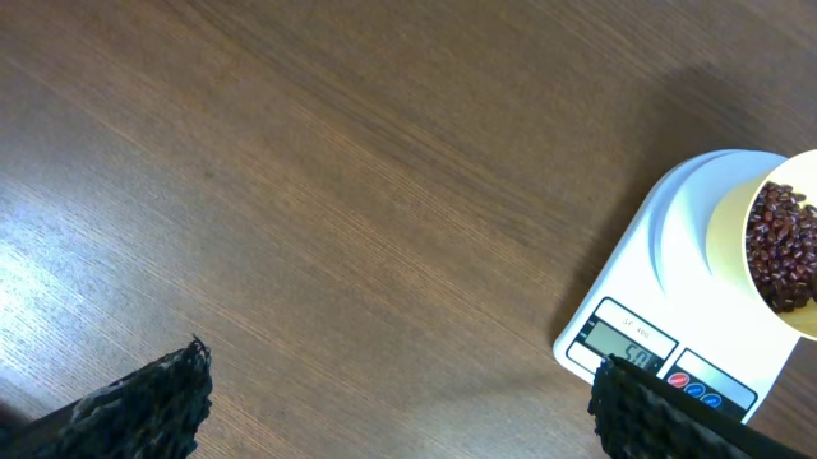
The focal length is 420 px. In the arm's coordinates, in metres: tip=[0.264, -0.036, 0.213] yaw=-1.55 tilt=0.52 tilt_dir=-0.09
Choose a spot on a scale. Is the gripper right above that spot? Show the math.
Scale: pixel (661, 316)
Going straight down, the gripper lands at: (388, 292)
Offset right in the picture: about 0.204 m
Offset up in the picture: about -0.015 m
Picture right, in the arm's axes = (cos(yaw), sin(yaw)) = (cos(-1.55), sin(-1.55)) = (0.021, -1.000)
Picture up, in the arm's axes = (-sin(yaw), cos(yaw)) = (1.000, 0.021)
Move = offset right * picture right + offset up * picture up = 0.204 * (0.021, -1.000) + (-0.015) * (1.000, 0.021) = (-0.011, -0.204) m
New position = tip + move = (0.264, -0.036) + (-0.011, -0.204) = (0.253, -0.240) m
Distance to move = sqrt((-0.011)^2 + (-0.204)^2) = 0.204 m
Lined up (within 0.02 m)? 0.204 >= 0.02, so no
